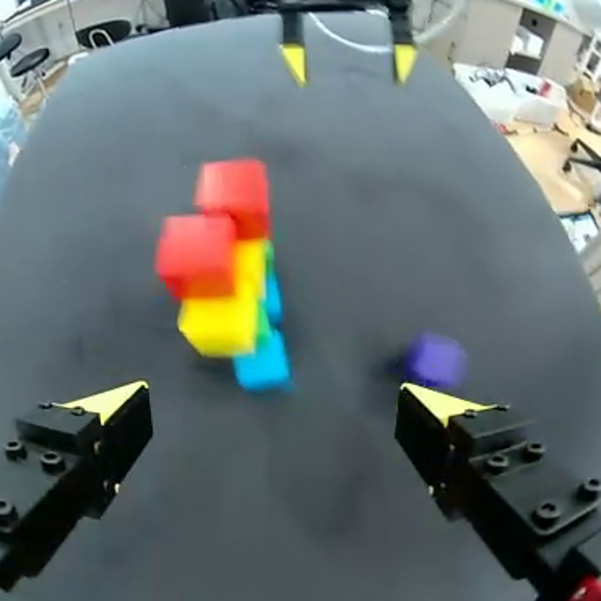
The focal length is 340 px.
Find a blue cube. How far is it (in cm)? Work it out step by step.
Position in the image: (262, 371)
Edges: (234, 362), (286, 359)
Apparent span = sqrt((286 - 234)**2 + (362 - 359)**2) = 52 px
Real span ~ 3.2 cm
Distance = focal length * real span / apparent span = 340 * 3.2 / 52 = 20.9 cm
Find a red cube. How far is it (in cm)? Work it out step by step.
Position in the image: (233, 187)
Edges: (195, 199), (268, 199)
Apparent span = 268 - 195 = 73 px
Real span ~ 3.4 cm
Distance = focal length * real span / apparent span = 340 * 3.4 / 73 = 15.8 cm
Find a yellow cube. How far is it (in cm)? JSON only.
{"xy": [218, 325], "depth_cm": 15.6}
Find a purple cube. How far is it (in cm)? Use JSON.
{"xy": [436, 363], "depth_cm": 19.7}
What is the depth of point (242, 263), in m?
0.172
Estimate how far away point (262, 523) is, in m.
0.176
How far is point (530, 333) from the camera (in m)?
0.228
